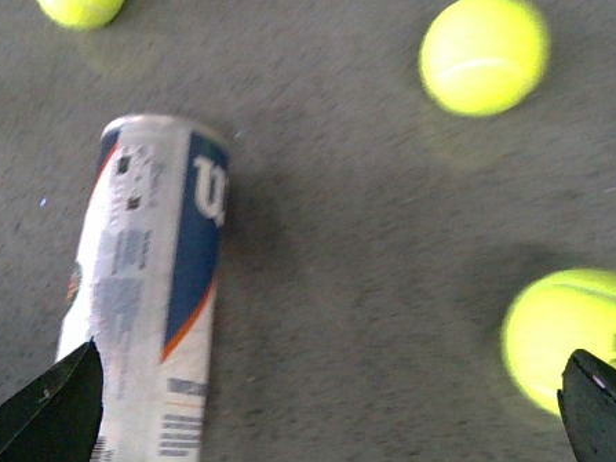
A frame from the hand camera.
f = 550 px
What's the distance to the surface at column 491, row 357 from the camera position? ~287 millimetres
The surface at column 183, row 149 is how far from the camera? ~293 millimetres
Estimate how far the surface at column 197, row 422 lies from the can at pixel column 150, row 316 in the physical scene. ~58 millimetres
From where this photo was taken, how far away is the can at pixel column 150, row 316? ~258 millimetres
